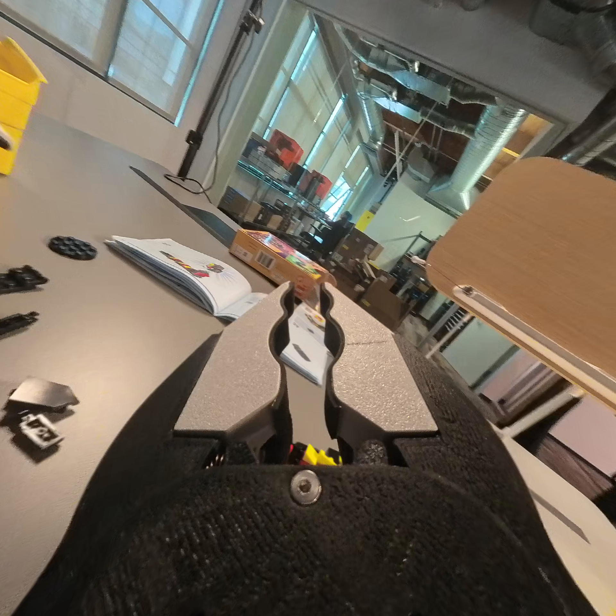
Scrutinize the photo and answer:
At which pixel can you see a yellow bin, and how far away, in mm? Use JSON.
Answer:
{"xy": [16, 100], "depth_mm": 232}

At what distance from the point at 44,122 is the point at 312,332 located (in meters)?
0.603

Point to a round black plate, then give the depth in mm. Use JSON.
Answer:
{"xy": [71, 248], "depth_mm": 222}

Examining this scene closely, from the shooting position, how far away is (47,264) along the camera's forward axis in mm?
200

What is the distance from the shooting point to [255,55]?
2.668 meters

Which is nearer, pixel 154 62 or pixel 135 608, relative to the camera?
pixel 135 608

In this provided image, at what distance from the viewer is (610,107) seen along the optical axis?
6.605 ft

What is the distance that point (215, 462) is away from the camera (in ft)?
0.199

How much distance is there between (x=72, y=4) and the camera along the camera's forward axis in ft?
6.112

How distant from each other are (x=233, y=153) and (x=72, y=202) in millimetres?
3534

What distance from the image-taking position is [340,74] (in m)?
4.247

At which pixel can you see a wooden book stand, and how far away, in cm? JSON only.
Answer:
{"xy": [533, 260], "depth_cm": 33.8}

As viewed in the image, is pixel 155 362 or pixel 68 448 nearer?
pixel 68 448

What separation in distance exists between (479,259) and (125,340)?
0.417 meters

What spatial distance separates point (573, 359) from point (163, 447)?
1.319 feet

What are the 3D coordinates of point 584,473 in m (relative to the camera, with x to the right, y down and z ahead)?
(3.553, 2.122, 3.322)

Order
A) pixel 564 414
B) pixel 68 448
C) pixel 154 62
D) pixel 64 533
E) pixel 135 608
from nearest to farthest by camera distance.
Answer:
pixel 135 608
pixel 64 533
pixel 68 448
pixel 564 414
pixel 154 62

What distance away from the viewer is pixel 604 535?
36.8cm

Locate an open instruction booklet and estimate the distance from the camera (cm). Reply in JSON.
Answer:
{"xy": [186, 270], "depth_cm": 27.1}

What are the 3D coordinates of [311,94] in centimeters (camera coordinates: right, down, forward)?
(5.6, -353.3, 427.1)

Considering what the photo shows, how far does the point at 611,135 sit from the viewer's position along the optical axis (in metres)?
2.028

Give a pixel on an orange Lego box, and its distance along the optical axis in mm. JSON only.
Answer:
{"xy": [276, 256], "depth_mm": 435}
